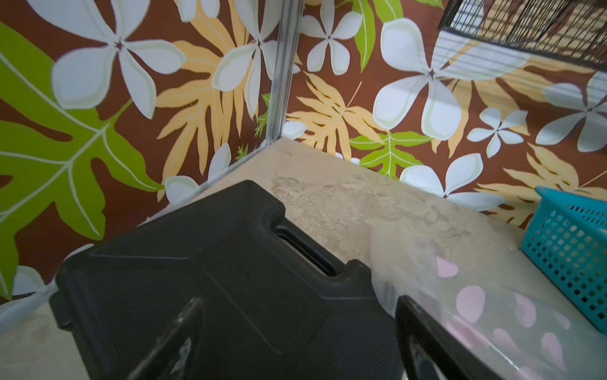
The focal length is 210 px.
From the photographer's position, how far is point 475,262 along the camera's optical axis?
0.344 metres

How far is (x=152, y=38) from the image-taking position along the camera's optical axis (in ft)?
0.776

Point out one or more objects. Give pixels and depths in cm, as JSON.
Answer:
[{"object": "black case", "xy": [204, 283], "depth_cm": 16.0}]

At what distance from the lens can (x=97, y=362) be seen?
11.7 centimetres

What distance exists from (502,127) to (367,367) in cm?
52.7

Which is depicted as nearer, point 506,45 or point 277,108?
point 506,45

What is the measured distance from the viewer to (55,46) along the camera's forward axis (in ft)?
0.561

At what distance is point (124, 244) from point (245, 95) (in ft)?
1.162

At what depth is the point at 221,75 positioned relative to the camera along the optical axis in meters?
0.357

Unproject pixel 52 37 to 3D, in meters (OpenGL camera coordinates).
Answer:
(-0.198, 0.111, -0.168)

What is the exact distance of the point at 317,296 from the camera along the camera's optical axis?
0.562 ft

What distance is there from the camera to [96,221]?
0.252m

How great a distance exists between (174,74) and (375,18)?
39.9cm

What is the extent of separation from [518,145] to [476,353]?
1.572 ft

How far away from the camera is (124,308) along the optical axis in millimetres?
137

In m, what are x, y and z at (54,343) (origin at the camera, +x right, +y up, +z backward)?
(-0.194, -0.114, -0.165)

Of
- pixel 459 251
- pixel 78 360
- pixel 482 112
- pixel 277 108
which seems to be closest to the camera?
pixel 78 360

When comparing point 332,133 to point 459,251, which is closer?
point 459,251
